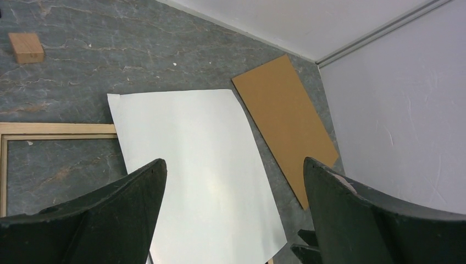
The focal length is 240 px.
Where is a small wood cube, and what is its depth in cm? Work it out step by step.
Location: (28, 49)
Edges: (25, 33), (28, 63)
Size in pixels = sqrt((28 - 25)^2 + (63 - 33)^2) = 30 px
Physical size: about 3.9 cm
Distance = focal length * physical size / size in pixels = 240 * 3.9 / 30 = 31.2 cm
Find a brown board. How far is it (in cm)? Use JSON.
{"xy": [269, 85], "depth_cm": 69.7}
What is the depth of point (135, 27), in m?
0.47
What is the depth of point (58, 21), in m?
0.38
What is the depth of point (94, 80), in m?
0.39
